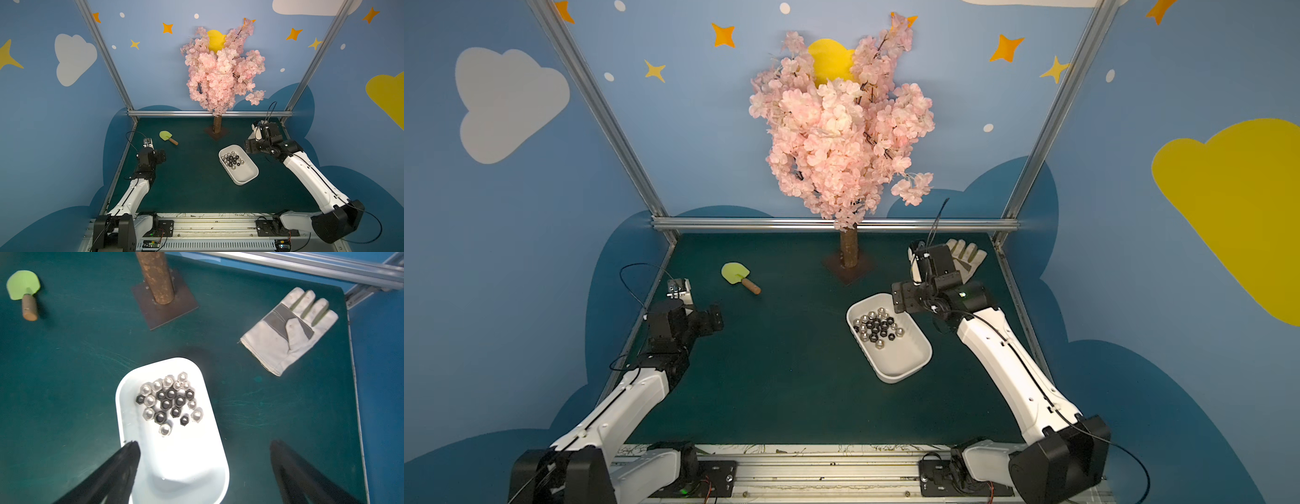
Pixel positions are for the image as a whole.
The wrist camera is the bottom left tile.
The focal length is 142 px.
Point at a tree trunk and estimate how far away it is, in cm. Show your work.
Location: (157, 278)
Opposite edges: (144, 280), (169, 272)
Apparent span = sqrt((169 - 144)^2 + (280 - 272)^2) = 26 px
Real span ≈ 5.8 cm
Distance = focal length * real span / apparent span = 142 * 5.8 / 26 = 31.7 cm
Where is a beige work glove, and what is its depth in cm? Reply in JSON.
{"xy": [288, 332], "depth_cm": 37.8}
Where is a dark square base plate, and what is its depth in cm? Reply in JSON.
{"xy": [166, 308], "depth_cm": 38.6}
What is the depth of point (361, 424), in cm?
33.5
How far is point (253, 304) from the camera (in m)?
0.41
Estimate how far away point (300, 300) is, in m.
0.40
